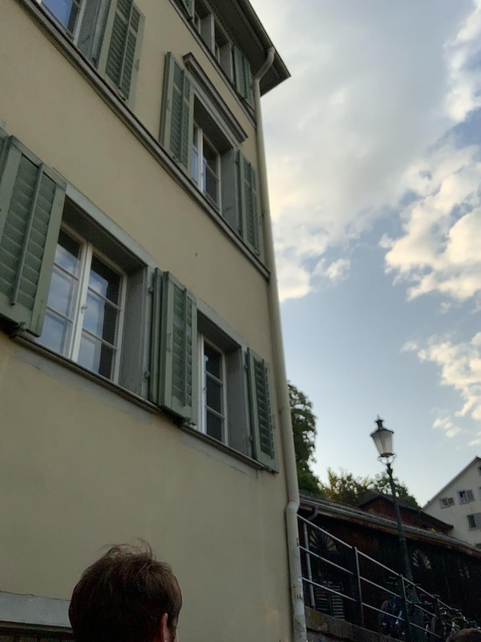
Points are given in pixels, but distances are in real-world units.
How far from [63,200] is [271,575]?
367 centimetres

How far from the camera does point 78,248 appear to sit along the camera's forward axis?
13.7 ft

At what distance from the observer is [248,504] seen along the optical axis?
189 inches

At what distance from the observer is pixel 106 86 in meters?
4.74

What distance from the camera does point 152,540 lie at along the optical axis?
3.48 meters

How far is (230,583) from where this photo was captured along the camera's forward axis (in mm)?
4153

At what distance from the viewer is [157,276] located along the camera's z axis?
444 centimetres

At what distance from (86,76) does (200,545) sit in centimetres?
380

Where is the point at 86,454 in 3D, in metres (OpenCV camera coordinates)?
(-0.90, 0.78, 3.20)

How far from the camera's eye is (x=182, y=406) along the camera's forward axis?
4205 mm

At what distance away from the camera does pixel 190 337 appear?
458 cm

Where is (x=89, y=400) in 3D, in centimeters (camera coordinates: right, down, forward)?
(-93, 49, 336)

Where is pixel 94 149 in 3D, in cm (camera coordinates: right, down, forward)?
(-115, -134, 429)

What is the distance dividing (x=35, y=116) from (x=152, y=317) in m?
1.63

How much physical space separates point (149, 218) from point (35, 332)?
6.44 ft

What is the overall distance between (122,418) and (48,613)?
1.26 metres

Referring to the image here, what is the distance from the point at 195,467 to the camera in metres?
4.22

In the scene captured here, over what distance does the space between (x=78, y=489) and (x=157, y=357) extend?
1.27 m
